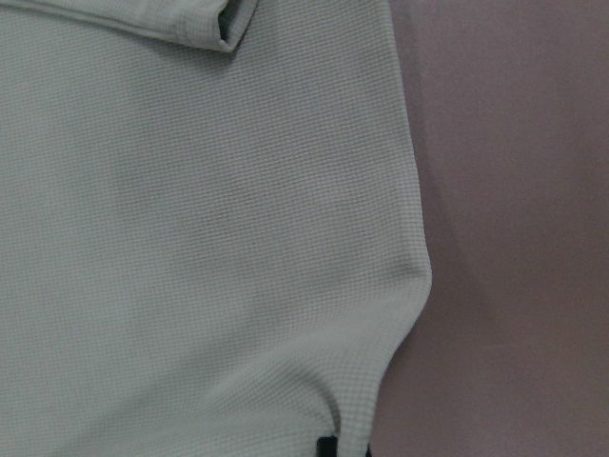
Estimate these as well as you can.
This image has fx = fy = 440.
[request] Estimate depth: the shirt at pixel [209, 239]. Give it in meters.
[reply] 0.207 m
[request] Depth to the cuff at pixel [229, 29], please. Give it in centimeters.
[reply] 20.8 cm
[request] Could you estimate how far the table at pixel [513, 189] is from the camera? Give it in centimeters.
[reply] 19.7 cm
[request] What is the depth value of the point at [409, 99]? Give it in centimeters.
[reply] 20.3 cm
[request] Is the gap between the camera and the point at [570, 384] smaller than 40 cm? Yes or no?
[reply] yes
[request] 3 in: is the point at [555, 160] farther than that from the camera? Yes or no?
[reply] yes
